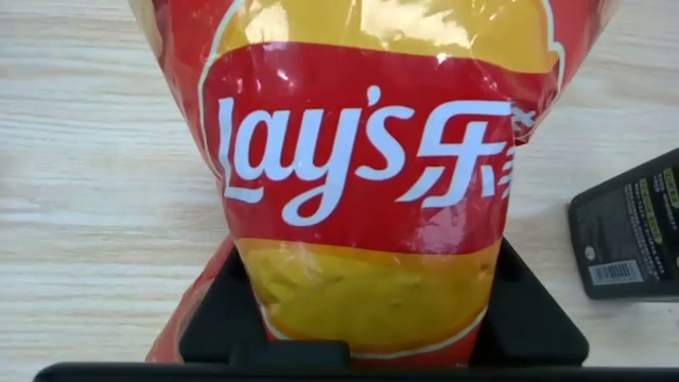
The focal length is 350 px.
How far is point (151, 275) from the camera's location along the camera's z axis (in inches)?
7.96

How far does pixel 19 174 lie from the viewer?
0.719 ft

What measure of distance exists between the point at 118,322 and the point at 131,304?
0.011 meters

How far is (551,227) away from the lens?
0.223 m

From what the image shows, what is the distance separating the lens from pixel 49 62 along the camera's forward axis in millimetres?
246

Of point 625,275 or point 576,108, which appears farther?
point 576,108

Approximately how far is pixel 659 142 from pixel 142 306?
0.356 m

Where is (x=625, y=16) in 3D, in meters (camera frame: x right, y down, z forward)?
(0.227, -0.139, 0.270)

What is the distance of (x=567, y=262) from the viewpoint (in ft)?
0.707

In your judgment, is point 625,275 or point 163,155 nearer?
point 625,275

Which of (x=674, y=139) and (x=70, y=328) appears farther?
(x=674, y=139)

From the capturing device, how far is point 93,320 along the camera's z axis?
194 millimetres

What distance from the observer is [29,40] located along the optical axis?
25.1 centimetres

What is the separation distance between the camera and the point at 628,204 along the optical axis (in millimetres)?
175

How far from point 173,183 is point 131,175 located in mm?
29

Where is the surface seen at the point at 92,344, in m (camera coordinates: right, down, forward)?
(-0.136, 0.085, 0.190)

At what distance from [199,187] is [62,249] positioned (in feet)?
0.286

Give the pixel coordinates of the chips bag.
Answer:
[365, 202]

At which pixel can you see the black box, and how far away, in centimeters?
(631, 239), 17.3 centimeters
